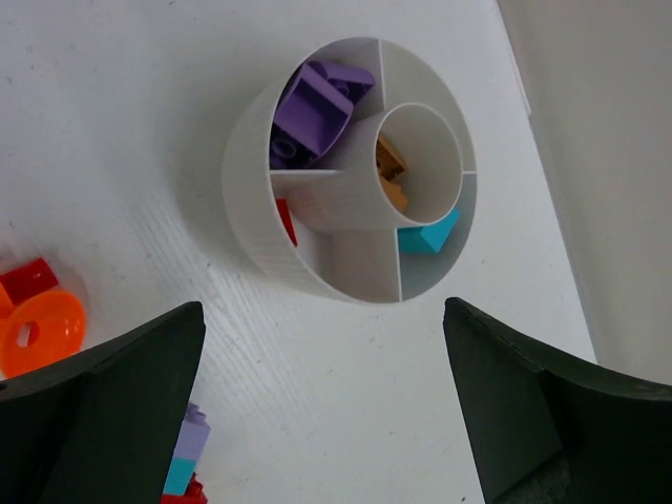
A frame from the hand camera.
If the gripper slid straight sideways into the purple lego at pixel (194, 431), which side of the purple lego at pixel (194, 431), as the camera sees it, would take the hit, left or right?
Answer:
right
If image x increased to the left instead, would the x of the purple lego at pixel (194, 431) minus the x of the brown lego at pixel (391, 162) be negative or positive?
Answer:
positive
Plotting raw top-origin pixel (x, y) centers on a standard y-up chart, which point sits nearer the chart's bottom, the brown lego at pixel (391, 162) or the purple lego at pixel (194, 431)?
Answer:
the brown lego
